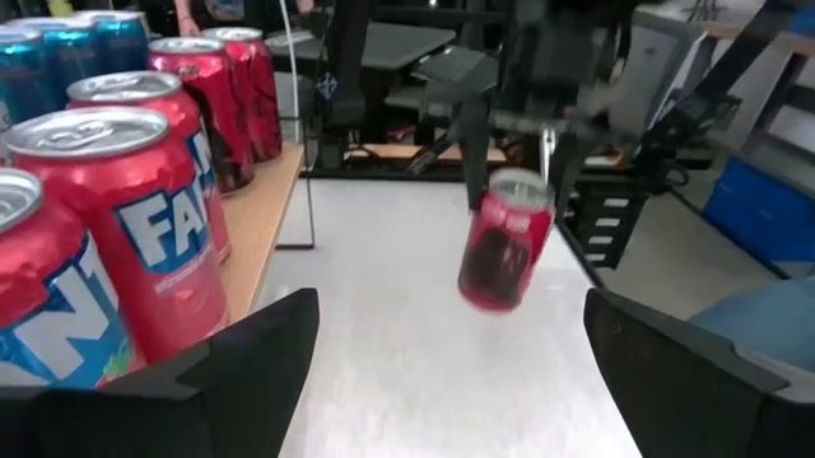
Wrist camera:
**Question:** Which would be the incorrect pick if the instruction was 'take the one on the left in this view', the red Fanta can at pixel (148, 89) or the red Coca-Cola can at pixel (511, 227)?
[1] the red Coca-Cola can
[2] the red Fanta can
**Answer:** 1

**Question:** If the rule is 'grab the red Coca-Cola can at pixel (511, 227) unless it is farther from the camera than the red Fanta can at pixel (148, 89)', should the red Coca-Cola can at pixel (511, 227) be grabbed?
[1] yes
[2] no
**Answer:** 2

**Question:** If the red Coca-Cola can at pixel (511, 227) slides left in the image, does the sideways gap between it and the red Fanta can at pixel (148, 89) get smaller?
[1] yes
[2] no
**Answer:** 1

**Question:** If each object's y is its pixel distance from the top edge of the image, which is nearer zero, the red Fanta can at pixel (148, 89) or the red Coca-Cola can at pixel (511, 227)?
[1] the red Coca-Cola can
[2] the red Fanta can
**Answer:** 2

